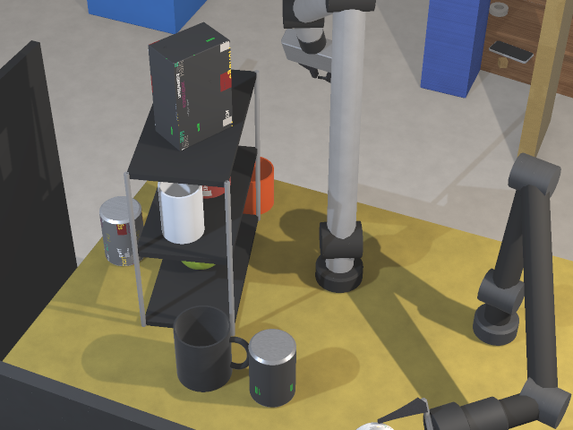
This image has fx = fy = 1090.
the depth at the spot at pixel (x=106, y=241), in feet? 6.4
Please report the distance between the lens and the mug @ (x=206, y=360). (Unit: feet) 5.6
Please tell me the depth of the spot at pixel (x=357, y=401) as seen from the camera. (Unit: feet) 5.7
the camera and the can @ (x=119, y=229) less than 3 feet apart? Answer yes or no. no
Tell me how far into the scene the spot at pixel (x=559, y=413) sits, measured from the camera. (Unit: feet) 5.1
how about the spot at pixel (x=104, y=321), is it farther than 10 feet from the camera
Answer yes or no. no
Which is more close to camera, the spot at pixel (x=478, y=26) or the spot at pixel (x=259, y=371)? spot at pixel (x=259, y=371)
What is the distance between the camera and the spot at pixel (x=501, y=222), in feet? 10.1
